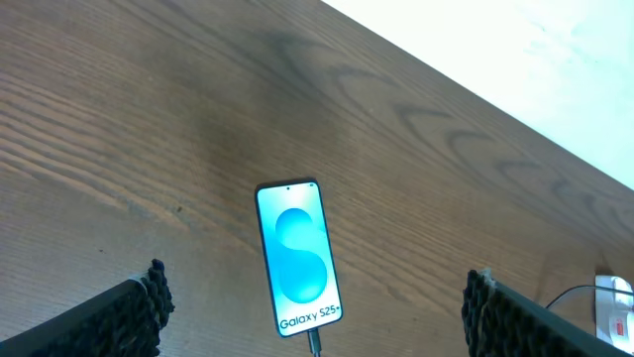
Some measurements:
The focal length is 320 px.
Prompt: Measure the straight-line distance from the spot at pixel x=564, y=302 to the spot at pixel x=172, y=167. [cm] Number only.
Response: 61

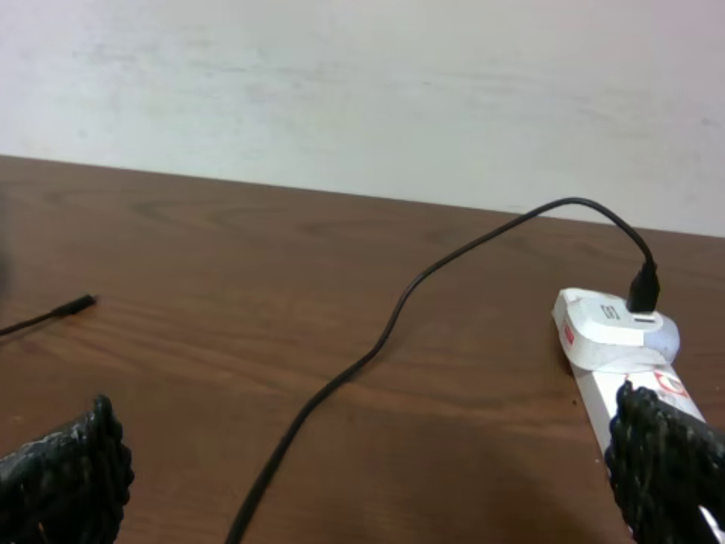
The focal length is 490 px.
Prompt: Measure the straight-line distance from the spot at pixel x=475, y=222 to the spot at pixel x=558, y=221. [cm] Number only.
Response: 11

